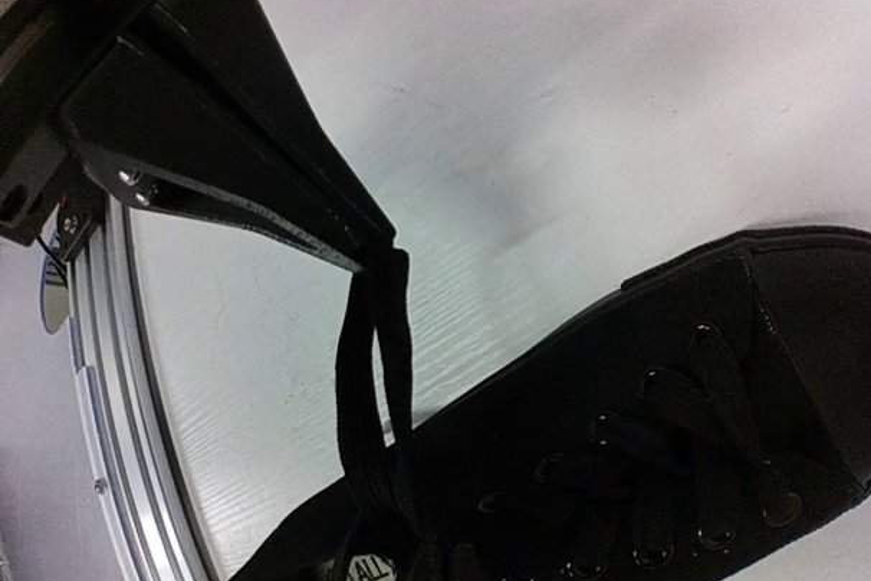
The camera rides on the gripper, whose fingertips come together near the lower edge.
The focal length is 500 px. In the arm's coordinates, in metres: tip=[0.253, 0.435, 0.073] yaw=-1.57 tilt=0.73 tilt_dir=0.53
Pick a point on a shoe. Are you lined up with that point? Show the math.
Shoe: at (729, 401)
Going straight down, the gripper lands at: (495, 533)
Gap right in the picture ≈ 0.055 m
Gap up in the picture ≈ 0.031 m
Picture right, in the arm's axes = (cos(yaw), sin(yaw)) = (cos(-1.57), sin(-1.57)) = (0.001, -1.000)
Picture up, in the arm's axes = (-sin(yaw), cos(yaw)) = (1.000, 0.001)
Move = gap right × picture right + gap up × picture up = 0.055 × (0.001, -1.000) + 0.031 × (1.000, 0.001) = (0.031, -0.055) m
New position = tip + move = (0.253, 0.435) + (0.031, -0.055) = (0.284, 0.380) m
Distance to move = √(0.031² + (-0.055)²) = 0.063 m
Lined up (within 0.02 m)? 0.063 ≥ 0.02, so no
